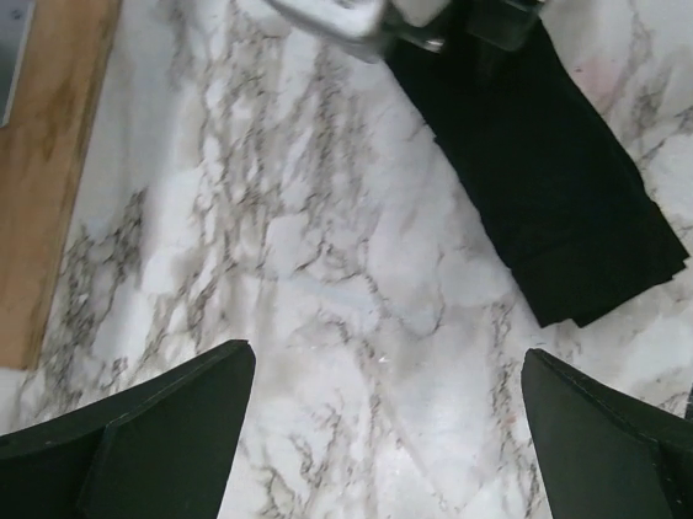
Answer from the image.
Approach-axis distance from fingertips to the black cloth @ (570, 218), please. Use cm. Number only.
13.4
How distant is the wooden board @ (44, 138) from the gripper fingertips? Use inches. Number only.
13.8
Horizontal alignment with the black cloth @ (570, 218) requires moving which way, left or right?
right
